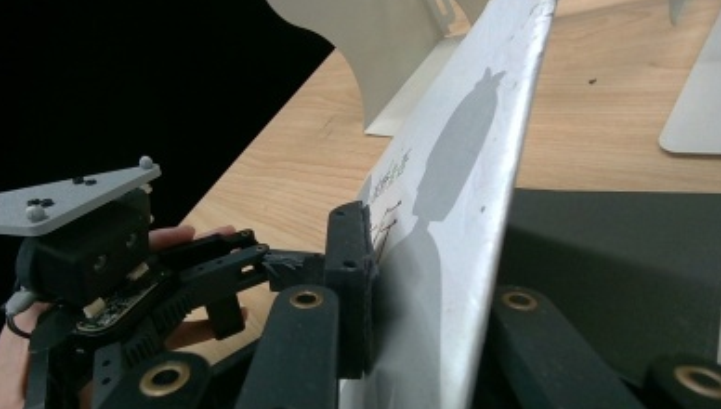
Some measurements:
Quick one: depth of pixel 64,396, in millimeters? Its depth is about 142 millimeters.
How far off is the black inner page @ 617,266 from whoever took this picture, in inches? It's roughly 6.3 inches from the lens.
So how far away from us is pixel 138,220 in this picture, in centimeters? Estimated at 18.4 centimeters.
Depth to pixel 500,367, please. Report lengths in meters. Estimated at 0.067 meters.
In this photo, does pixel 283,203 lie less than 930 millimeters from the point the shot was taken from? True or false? True
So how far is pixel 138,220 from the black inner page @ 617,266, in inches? Approximately 8.2 inches.
